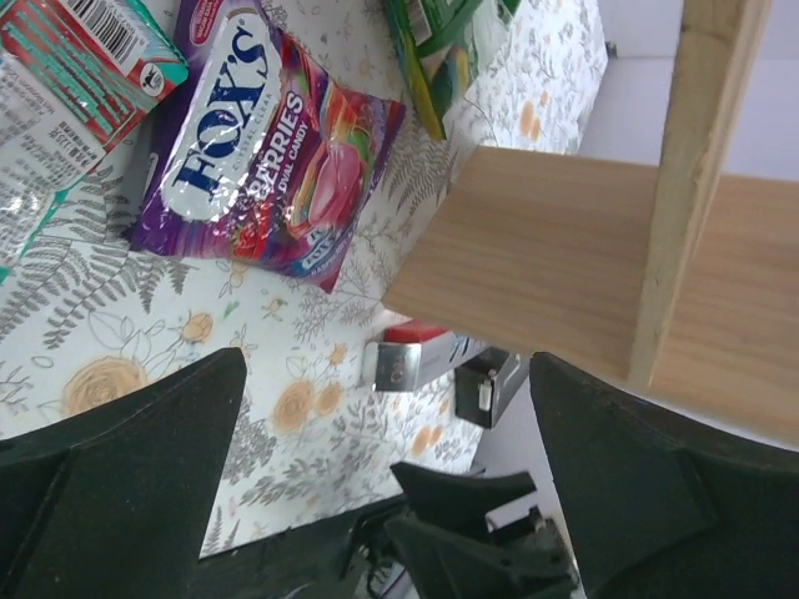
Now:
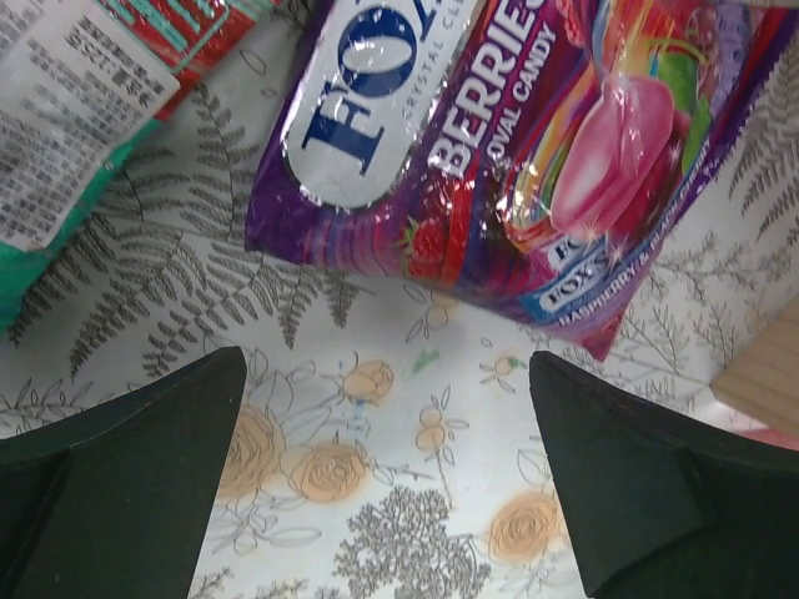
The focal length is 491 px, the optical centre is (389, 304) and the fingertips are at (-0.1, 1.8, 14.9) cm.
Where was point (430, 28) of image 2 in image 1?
[247, 122]
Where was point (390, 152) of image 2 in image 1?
[226, 188]
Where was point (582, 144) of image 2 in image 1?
[321, 180]
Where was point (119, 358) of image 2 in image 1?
[25, 339]
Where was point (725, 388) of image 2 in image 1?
[389, 301]
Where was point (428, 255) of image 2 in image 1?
[247, 244]
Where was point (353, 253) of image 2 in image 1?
[202, 247]
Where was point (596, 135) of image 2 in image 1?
[327, 175]
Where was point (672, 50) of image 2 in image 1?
[356, 130]
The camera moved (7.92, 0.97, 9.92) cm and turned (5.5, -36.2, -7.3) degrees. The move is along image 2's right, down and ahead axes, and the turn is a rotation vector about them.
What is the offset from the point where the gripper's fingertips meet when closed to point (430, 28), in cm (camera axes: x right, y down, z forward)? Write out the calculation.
In image 1: (247, 122)
Lens distortion: small
With the camera's turn undone = (247, 122) rotated by (-5.5, 36.2, 7.3) degrees = (590, 174)
Parallax in x = 590 - 430 = 160 px
Pixels from centre = 590 - 389 = 201 px
Depth = (focal length * move right - pixels from centre * move ahead) / parallax = (491 * 7.92 - 201 * 9.92) / 160 = (3888.72 - 1993.92) / 160 = 1894.8 / 160 = 11.8 cm
Right of the camera = (x - centre x) * depth / focal length = (430 - 389) * 11.8 / 491 = 1.0 cm
Down from the camera = (y - centre y) * depth / focal length = (28 - 304) * 11.8 / 491 = -6.6 cm
From the fingertips = (right, down, depth) - fingertips = (1.0, -6.6, 11.8) - (-0.1, 1.8, 14.9) = (1.1, -8.4, -3.1) cm
Would the fingertips close on that exact spot? no
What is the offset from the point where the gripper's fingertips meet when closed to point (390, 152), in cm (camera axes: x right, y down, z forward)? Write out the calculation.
In image 1: (226, 188)
Lens distortion: small
With the camera's turn undone = (226, 188) rotated by (-5.5, 36.2, 7.3) degrees = (560, 239)
Parallax in x = 560 - 390 = 170 px
Pixels from centre = 560 - 389 = 171 px
Depth = (focal length * move right - pixels from centre * move ahead) / parallax = (491 * 7.92 - 171 * 9.92) / 170 = (3888.72 - 1696.32) / 170 = 2192.4 / 170 = 12.9 cm
Right of the camera = (x - centre x) * depth / focal length = (390 - 389) * 12.9 / 491 = 0.0 cm
Down from the camera = (y - centre y) * depth / focal length = (152 - 304) * 12.9 / 491 = -4.0 cm
From the fingertips = (right, down, depth) - fingertips = (0.0, -4.0, 12.9) - (-0.1, 1.8, 14.9) = (0.1, -5.8, -2.0) cm
Would the fingertips close on that exact spot? no
